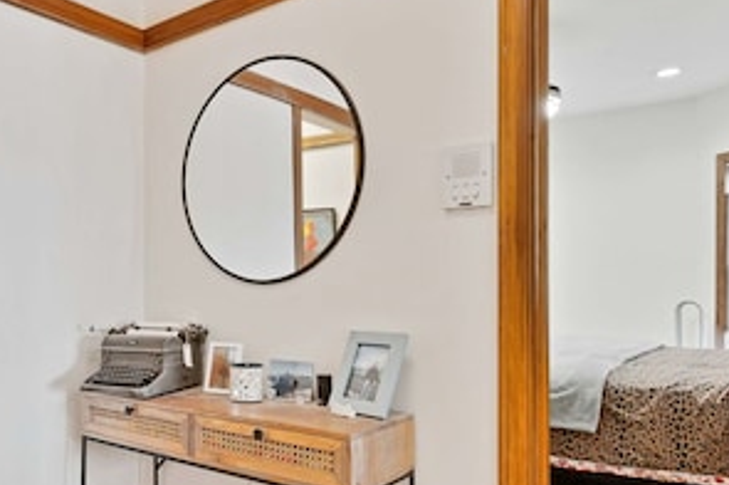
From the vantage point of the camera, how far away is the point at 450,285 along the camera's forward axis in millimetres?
1918

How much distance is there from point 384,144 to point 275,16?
0.64m

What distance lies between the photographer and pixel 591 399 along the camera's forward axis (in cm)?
338

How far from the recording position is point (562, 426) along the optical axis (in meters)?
3.38

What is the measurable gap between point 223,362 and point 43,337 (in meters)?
0.63

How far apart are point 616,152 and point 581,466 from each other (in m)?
3.76

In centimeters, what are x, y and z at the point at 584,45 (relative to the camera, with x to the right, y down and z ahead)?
(129, -122, 466)

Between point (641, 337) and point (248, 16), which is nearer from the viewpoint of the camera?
point (248, 16)

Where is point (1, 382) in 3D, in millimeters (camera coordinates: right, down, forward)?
(-1181, 458, 1976)

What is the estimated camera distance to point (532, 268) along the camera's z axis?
1809 mm

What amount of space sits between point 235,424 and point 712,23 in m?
3.90

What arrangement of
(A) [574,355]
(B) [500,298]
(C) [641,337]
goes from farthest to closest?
(C) [641,337]
(A) [574,355]
(B) [500,298]

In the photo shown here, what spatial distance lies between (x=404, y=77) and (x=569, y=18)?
2455 millimetres

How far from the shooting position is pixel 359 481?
1.68 meters

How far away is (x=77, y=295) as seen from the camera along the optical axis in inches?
89.4

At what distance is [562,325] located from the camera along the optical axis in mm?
6758

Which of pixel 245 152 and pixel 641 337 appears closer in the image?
pixel 245 152

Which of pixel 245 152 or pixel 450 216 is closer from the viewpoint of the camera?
pixel 450 216

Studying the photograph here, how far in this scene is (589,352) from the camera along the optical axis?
3.99 m

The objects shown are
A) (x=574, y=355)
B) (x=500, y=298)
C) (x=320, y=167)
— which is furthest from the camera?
(x=574, y=355)

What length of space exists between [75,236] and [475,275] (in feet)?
4.51

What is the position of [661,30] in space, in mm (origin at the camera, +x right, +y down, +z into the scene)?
(1651, -1236, 4510)

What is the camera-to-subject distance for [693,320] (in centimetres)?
606
